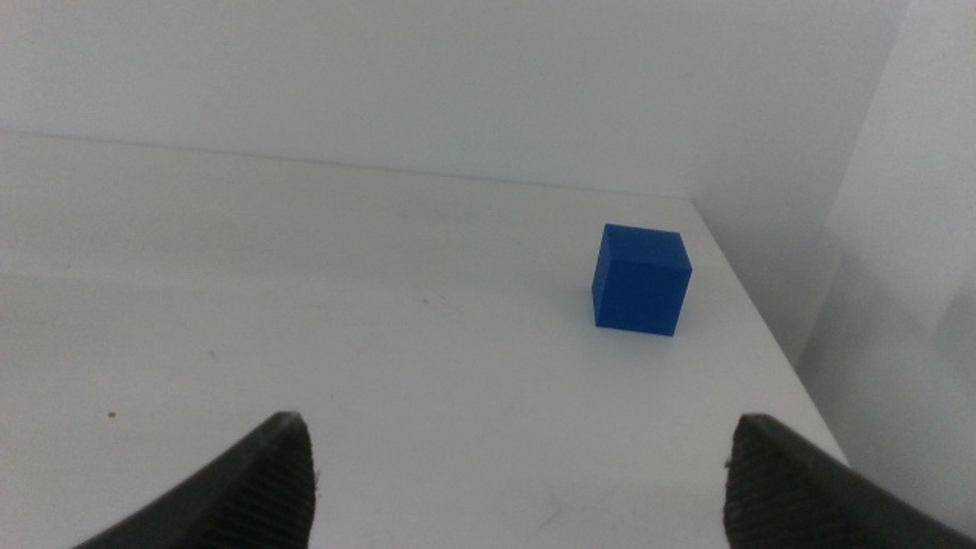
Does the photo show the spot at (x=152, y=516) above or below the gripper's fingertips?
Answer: Below
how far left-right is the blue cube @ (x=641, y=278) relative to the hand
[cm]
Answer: 8.8 centimeters right
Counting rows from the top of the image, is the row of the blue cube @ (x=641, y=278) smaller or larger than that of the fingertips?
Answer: Smaller
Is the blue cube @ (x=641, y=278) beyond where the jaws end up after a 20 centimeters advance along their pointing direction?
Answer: Yes
